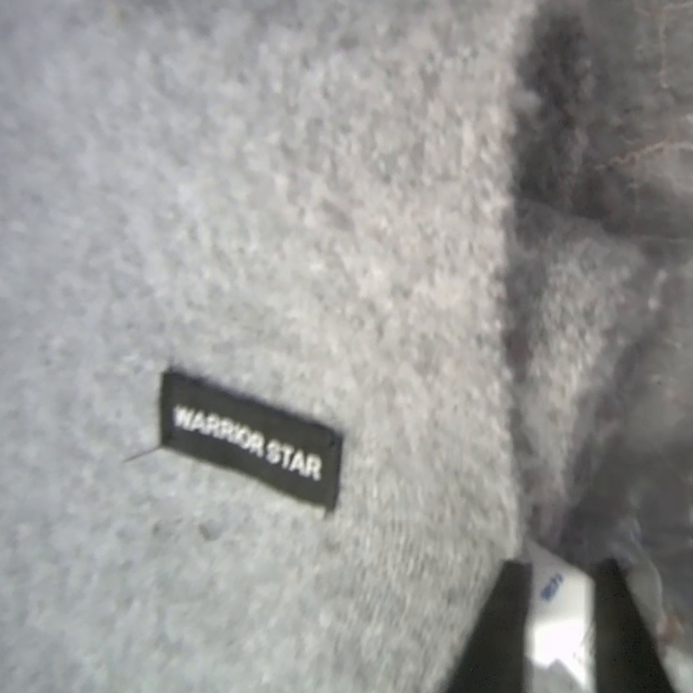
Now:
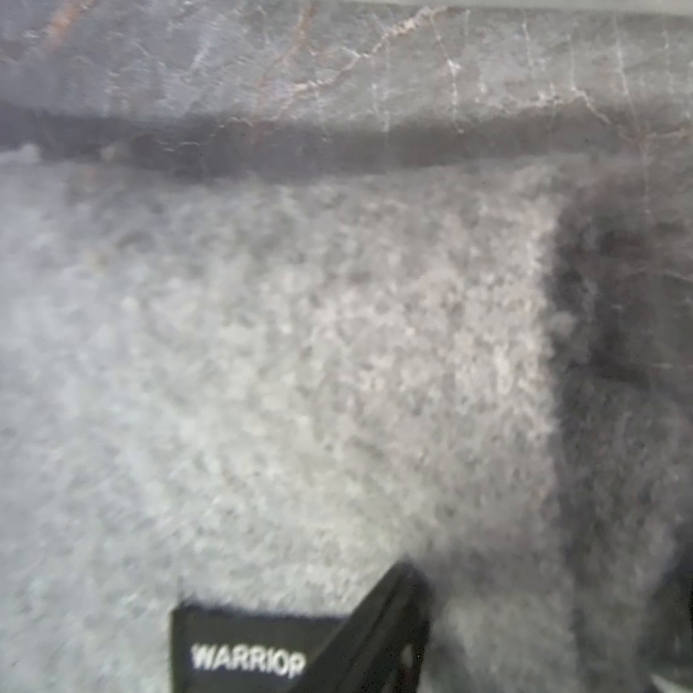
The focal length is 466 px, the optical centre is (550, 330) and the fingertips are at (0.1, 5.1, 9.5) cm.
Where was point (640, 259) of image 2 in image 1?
[656, 135]
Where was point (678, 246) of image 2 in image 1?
out of view
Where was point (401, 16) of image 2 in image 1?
out of view
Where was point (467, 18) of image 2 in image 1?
out of view
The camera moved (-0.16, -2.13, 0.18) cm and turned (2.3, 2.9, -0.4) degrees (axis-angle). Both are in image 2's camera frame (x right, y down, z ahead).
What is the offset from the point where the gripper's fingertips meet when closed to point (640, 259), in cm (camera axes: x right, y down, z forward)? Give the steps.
In image 1: (656, 135)
Lens distortion: small, but non-square pixels can throw off triangulation
Depth ~ 10.4 cm
Right of the camera = (x - centre x) * depth / focal length = (640 - 550) * 10.4 / 466 = 2.0 cm
Down from the camera = (y - centre y) * depth / focal length = (259 - 330) * 10.4 / 466 = -1.6 cm
From the fingertips = (right, down, depth) - fingertips = (2.0, -1.6, 10.4) - (0.1, 5.1, 9.5) = (1.9, -6.7, 0.9) cm
Between the fingers? no
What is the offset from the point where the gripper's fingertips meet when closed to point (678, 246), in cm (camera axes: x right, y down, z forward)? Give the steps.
In image 1: out of view, so can't triangulate
Depth ~ 10.2 cm
Right of the camera = (x - centre x) * depth / focal length = (678 - 550) * 10.2 / 466 = 2.8 cm
Down from the camera = (y - centre y) * depth / focal length = (246 - 330) * 10.2 / 466 = -1.8 cm
From the fingertips = (right, down, depth) - fingertips = (2.8, -1.8, 10.2) - (0.1, 5.1, 9.5) = (2.7, -6.9, 0.7) cm
Between the fingers? no
